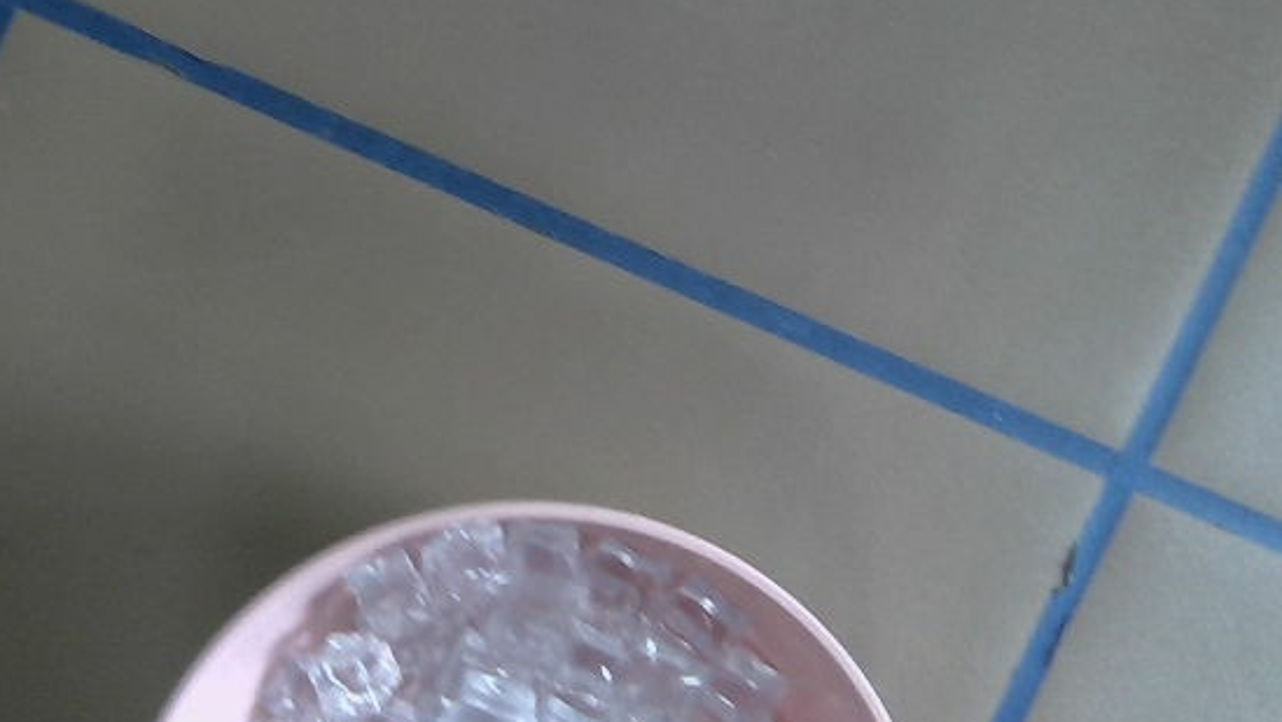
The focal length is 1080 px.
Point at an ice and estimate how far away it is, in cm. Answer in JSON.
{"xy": [356, 671], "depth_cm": 31.5}
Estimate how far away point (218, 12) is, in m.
0.354
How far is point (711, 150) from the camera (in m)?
0.355
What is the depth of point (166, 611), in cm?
36.3
